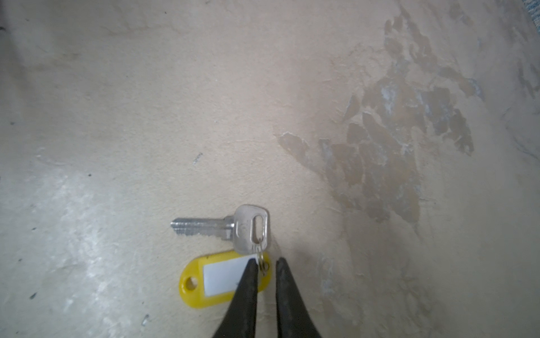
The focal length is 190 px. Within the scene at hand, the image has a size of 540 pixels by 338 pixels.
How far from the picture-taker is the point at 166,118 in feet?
0.36

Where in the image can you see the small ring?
(263, 263)

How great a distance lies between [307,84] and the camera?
135 millimetres

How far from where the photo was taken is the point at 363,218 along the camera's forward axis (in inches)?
5.11

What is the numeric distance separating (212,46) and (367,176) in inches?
5.27

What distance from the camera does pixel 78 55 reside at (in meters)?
0.10

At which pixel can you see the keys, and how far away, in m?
(249, 226), 0.111 m

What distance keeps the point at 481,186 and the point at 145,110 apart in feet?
0.85

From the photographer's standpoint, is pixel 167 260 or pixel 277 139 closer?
pixel 167 260

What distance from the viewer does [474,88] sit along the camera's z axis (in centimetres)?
17.5

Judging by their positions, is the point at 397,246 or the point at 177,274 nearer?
the point at 177,274

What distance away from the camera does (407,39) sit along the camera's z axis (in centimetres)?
16.5

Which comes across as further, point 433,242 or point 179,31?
point 433,242

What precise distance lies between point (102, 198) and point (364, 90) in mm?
181

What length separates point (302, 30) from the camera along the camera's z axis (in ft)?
0.46

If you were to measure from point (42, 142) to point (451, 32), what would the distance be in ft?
1.04

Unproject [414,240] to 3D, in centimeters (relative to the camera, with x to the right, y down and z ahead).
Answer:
(10.6, 5.0, 13.6)

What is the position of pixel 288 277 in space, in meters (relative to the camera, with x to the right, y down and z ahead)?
(0.009, 0.044, 0.081)

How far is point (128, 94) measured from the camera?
0.11 m
